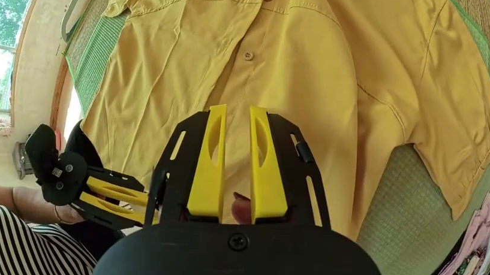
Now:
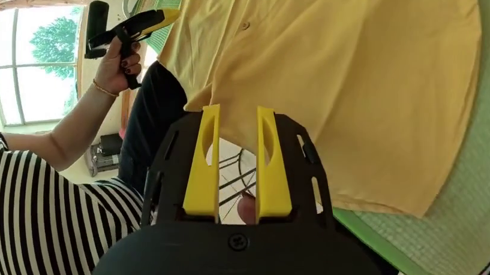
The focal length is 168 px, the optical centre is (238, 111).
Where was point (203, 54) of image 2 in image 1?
[117, 149]
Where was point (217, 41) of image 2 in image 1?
[128, 146]
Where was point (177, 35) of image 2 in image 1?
[98, 112]
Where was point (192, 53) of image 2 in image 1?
[109, 140]
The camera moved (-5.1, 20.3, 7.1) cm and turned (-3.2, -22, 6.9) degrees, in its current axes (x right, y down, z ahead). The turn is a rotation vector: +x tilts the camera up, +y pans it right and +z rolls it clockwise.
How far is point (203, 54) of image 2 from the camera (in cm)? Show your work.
Same point in image 1: (117, 149)
Lens distortion: too large to triangulate
Depth ≈ 32.3 cm
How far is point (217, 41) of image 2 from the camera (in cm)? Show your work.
Same point in image 1: (128, 146)
Lens distortion: too large to triangulate
Depth ≈ 29.6 cm
